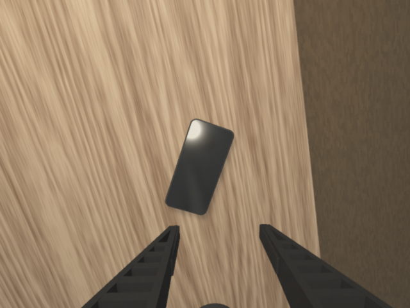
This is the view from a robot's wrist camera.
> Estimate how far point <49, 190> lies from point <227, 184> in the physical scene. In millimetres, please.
267 millimetres
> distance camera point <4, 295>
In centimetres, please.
32 centimetres
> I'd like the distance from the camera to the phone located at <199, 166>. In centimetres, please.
30 centimetres
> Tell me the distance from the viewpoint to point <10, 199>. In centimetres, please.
30 centimetres
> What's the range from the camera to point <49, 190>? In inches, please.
12 inches
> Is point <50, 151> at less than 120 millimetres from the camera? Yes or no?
no
